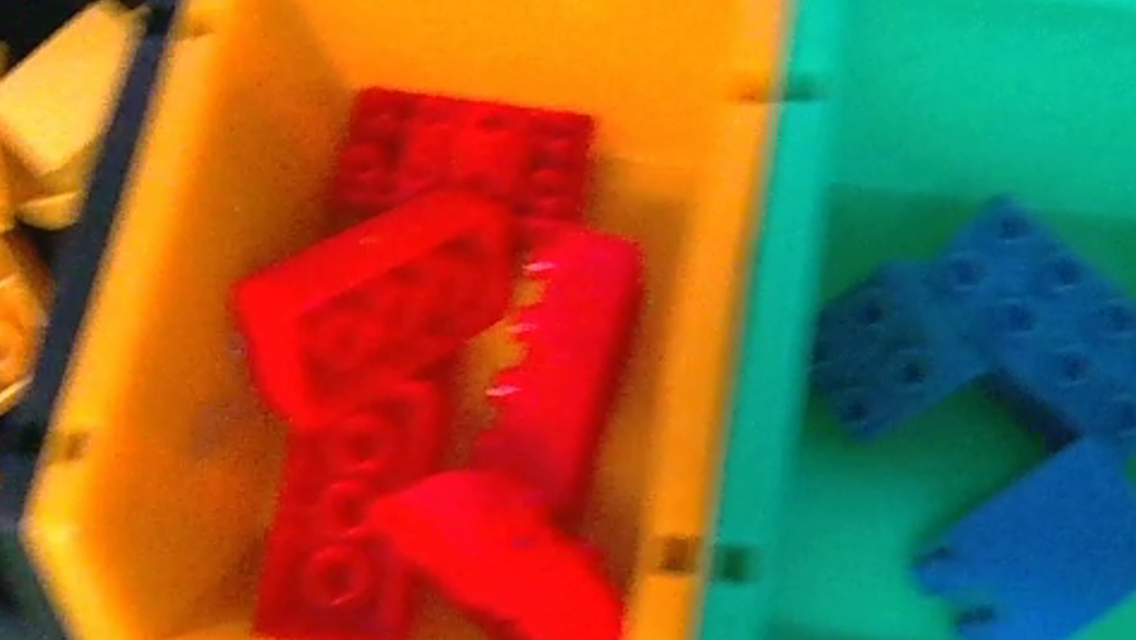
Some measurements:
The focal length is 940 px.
With col = 1 - int(2 * x / width), which index would the blue brick at [892, 355] get, column 1 or column 0?
Answer:
Column 0
For someone facing the lens head-on, which arm, left or right, would have to reach across their body to touch the blue brick at [892, 355]?
Answer:
Right
Looking from the bottom of the picture upward, is the blue lego at [1067, 540] seen later than the blue brick at [892, 355]?
Answer:
No
Which side of the red lego at [478, 533], right or left in the camera view, faces away from the blue lego at [1067, 540]?
Answer:
Left
Suppose the wrist-camera picture is spun 180 degrees. Of the blue lego at [1067, 540] or the blue brick at [892, 355], which ends up closer to the image's bottom?
Answer:
The blue brick
